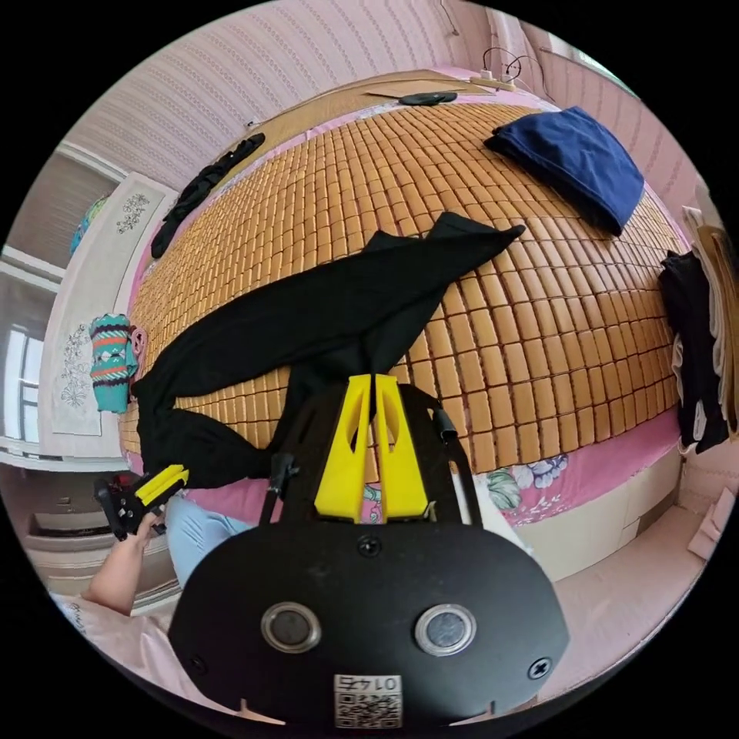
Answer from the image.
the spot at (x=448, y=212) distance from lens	8.3 inches
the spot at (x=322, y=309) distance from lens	9.3 inches
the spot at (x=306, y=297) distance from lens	9.7 inches
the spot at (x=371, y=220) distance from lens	9.6 inches
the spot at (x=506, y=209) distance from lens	7.3 inches
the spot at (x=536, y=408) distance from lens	6.4 inches
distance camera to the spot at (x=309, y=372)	9.3 inches
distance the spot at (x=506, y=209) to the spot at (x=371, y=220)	7.0 inches
